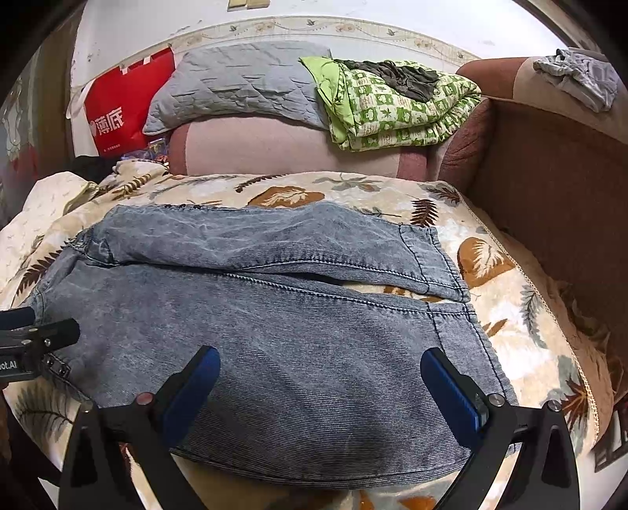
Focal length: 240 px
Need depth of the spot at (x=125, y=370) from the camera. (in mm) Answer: 143 millimetres.
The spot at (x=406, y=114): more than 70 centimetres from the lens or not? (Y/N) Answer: N.
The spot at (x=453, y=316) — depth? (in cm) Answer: 22.1 centimetres.
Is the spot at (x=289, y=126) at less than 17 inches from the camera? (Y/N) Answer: N.
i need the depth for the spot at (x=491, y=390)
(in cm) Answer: 14.7 centimetres.
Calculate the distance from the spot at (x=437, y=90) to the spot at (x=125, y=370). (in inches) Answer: 31.5 inches.
